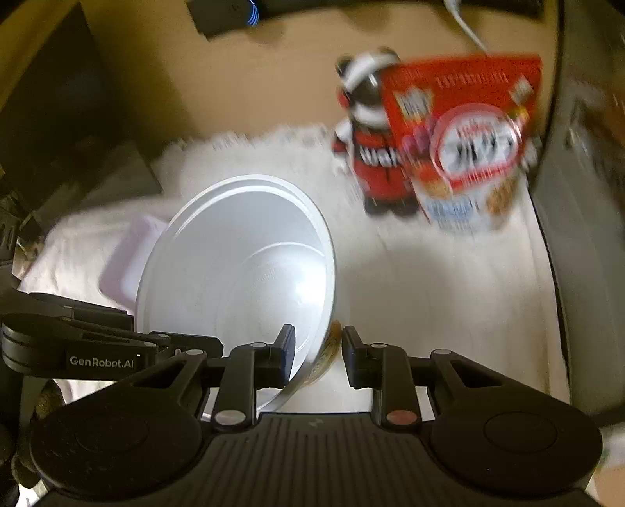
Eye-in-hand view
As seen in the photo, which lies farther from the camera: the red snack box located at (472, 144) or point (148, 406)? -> Comparing point (148, 406) and the red snack box located at (472, 144), the more distant object is the red snack box located at (472, 144).
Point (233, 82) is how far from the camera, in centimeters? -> The estimated depth of point (233, 82) from the camera is 41.3 cm.
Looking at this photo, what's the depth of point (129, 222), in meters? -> From the viewpoint of this photo, point (129, 222) is 0.518 m away.
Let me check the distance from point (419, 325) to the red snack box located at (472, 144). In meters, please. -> The estimated distance from the red snack box located at (472, 144) to point (419, 325) is 0.230 m.
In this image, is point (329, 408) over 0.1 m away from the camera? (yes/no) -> Yes.
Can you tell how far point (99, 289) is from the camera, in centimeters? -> Looking through the camera, point (99, 289) is about 39.5 cm away.
